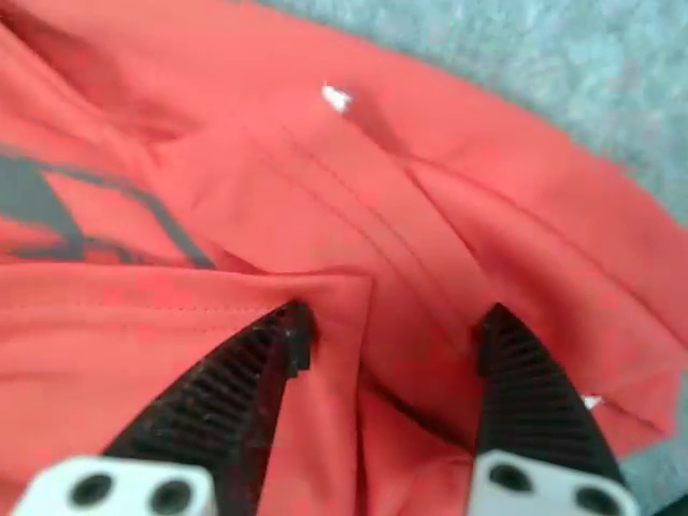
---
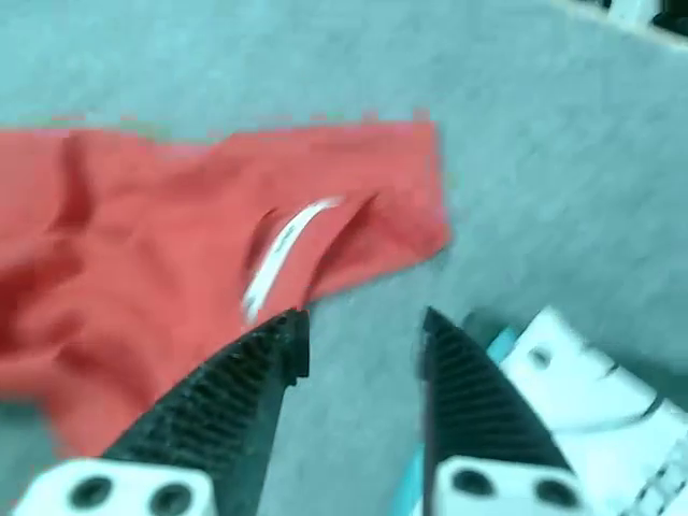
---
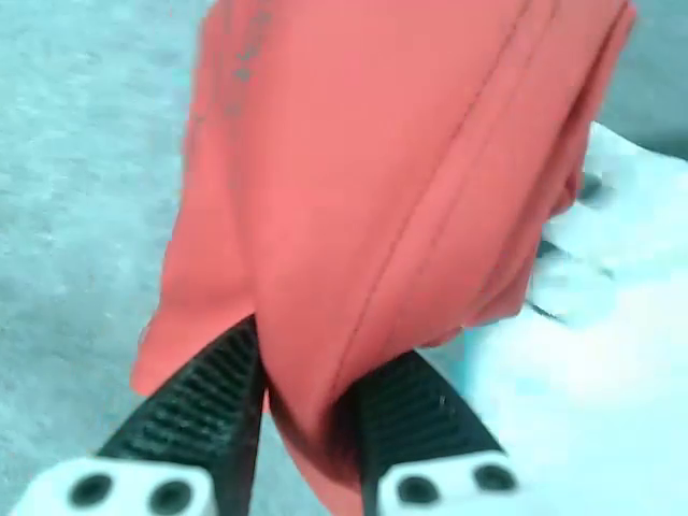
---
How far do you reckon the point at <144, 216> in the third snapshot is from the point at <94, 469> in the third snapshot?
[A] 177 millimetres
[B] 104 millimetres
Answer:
A
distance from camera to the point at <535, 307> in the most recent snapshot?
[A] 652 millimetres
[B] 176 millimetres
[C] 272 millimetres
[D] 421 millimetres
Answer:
B
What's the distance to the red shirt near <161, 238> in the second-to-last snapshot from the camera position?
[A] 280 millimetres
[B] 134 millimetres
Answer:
A
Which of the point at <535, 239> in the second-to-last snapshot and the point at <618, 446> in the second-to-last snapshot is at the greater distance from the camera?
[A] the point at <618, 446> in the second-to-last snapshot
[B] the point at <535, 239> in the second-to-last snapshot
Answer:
B
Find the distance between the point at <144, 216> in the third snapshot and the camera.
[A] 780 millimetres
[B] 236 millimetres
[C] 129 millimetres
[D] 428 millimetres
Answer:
B
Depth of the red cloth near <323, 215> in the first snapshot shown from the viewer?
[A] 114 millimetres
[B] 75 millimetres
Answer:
A
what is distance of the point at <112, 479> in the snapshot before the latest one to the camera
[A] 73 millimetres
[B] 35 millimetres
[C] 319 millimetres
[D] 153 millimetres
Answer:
A
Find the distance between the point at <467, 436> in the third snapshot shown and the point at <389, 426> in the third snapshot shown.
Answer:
14 millimetres
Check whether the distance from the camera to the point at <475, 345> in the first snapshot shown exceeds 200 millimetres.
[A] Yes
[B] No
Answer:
B
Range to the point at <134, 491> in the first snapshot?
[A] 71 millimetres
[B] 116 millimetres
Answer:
A
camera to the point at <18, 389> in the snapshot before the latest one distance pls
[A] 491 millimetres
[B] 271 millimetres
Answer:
B
